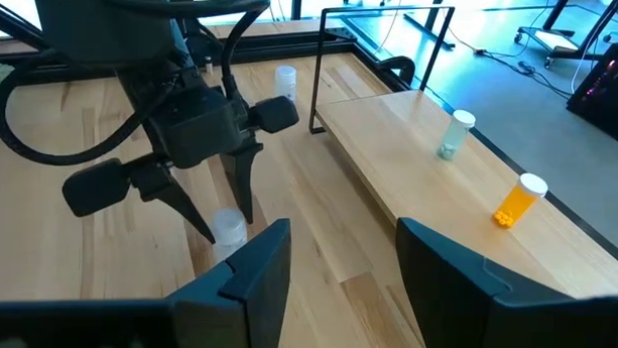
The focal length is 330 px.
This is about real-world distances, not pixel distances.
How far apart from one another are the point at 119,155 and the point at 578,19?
4.822 m

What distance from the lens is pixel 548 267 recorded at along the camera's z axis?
31.9 centimetres

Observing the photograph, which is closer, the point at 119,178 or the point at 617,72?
the point at 119,178

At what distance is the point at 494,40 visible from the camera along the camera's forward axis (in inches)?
129.25

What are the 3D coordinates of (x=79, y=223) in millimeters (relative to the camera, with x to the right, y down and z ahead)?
(-248, 53, 356)

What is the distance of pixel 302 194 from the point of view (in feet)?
1.368

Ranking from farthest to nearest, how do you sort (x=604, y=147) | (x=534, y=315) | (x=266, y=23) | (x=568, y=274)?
(x=604, y=147) > (x=266, y=23) > (x=568, y=274) > (x=534, y=315)

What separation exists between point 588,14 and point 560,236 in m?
4.724

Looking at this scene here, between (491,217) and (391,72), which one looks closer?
(491,217)

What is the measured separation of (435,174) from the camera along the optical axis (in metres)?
0.402

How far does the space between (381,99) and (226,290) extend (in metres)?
0.488

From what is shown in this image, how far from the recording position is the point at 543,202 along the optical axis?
383mm

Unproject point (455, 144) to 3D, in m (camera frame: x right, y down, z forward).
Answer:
(0.187, -0.037, 0.412)

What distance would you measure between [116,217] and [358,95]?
1.415ft

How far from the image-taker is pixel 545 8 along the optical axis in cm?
388.3

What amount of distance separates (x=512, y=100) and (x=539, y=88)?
442mm

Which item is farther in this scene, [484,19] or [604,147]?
[484,19]

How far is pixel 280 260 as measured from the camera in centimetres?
8.5

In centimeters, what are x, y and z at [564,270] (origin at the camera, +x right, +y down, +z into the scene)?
(25.6, 9.7, 31.7)

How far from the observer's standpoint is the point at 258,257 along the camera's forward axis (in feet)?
0.248

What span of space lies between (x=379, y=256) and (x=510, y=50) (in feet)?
11.899

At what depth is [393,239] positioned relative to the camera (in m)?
0.381

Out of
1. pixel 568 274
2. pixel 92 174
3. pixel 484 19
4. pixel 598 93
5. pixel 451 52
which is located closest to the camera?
pixel 92 174
